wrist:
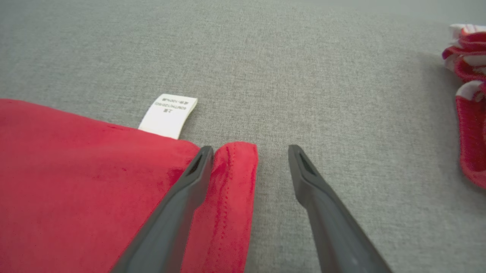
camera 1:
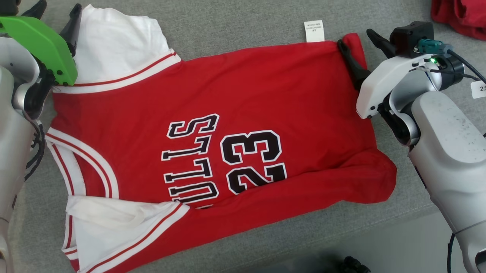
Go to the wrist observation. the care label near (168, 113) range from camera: 0.117 m.
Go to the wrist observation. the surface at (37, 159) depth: 0.103 m.
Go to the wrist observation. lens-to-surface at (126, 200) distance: 0.097 m.
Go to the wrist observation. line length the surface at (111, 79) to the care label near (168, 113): 0.063 m.
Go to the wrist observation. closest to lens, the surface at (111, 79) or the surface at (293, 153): The surface at (293, 153).
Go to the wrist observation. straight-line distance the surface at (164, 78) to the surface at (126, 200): 0.088 m.
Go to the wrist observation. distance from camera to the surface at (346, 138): 0.123 m.
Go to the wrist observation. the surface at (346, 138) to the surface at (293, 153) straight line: 0.050 m.
